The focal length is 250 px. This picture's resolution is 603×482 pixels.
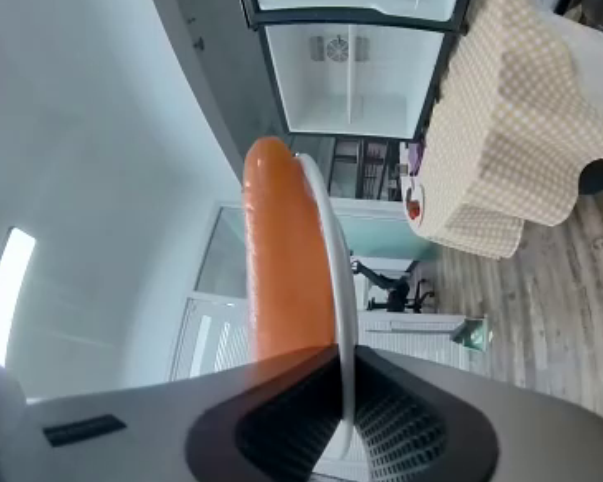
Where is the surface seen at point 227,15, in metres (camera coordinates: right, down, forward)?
(-1.118, -2.906, 2.610)

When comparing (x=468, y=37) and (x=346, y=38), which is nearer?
(x=468, y=37)

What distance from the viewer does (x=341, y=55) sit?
0.666 m

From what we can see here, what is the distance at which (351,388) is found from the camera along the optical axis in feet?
0.323

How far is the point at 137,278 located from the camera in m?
2.355

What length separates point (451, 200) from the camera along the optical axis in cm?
48.2

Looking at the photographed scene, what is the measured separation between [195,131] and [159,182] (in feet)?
3.302

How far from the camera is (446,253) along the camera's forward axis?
2.202 m

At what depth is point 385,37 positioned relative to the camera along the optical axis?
22.72 inches

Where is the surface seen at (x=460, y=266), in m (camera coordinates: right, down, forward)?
(1.358, 0.237, 1.878)

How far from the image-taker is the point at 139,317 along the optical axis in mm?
2162

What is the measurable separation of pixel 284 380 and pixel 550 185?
0.573m

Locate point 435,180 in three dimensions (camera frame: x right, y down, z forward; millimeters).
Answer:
(357, -164, 598)

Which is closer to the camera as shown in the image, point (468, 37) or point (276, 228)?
point (276, 228)

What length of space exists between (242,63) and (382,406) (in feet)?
14.068

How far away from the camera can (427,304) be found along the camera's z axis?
263.3 centimetres

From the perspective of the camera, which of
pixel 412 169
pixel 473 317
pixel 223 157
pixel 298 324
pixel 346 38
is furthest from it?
pixel 223 157

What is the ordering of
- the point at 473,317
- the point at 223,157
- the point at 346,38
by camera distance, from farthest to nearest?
the point at 223,157 > the point at 473,317 > the point at 346,38

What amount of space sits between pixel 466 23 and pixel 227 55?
3.609 m

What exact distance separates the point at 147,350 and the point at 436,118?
8.548 feet

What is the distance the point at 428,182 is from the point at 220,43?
3.504 metres

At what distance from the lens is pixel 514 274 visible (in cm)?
109.0

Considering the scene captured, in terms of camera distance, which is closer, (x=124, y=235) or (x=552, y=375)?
(x=552, y=375)
